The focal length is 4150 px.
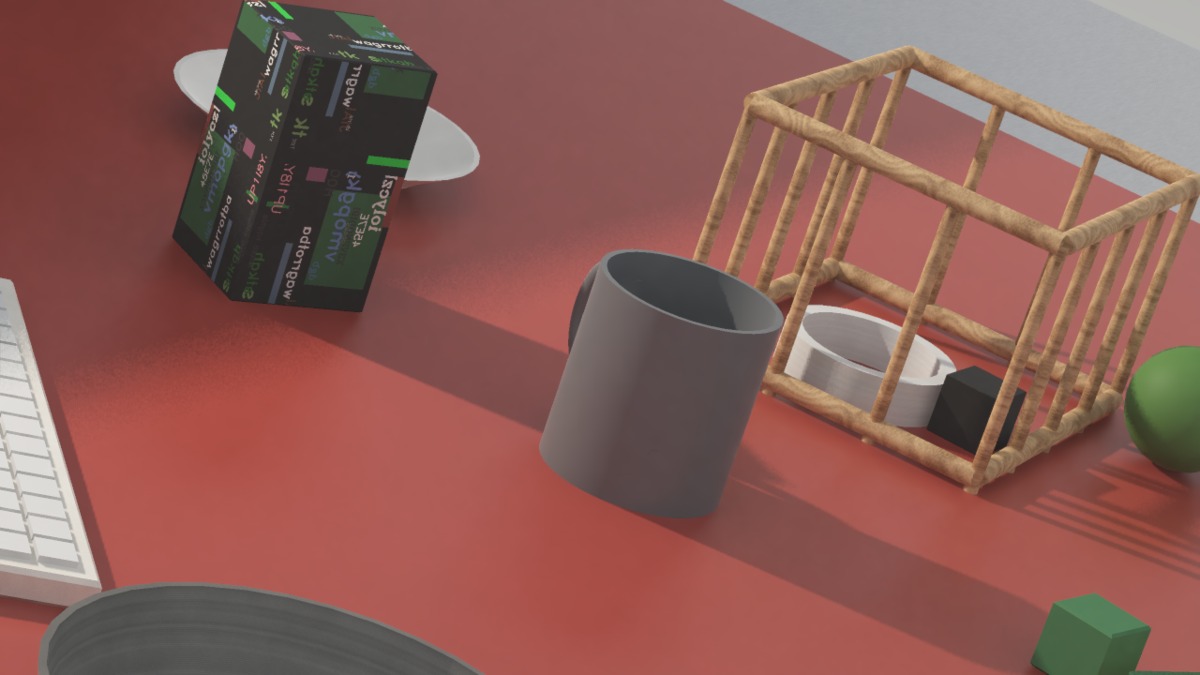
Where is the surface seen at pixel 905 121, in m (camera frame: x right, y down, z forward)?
(0.195, -0.138, 2.647)

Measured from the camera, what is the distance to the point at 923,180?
2.03 m

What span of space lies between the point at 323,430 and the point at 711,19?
36.15 inches

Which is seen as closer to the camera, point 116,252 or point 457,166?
point 116,252

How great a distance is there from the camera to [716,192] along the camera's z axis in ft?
6.85

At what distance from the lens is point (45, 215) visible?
2009 mm

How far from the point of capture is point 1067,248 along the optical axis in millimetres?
2011

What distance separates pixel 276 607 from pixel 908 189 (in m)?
1.04

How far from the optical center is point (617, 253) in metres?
1.92

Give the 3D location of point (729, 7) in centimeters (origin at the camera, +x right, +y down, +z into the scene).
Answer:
(8.7, -22.0, 277.0)

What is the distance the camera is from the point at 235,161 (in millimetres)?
1986

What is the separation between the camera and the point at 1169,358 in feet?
7.08

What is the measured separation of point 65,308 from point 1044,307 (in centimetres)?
47.7

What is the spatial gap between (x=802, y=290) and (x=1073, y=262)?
1.448ft

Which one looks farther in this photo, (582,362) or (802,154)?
(802,154)

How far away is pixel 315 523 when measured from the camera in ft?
5.81

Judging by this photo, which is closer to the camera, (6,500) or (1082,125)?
(6,500)

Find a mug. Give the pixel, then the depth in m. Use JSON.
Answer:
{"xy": [658, 382], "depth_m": 1.874}

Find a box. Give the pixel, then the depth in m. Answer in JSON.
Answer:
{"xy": [303, 156], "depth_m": 1.963}
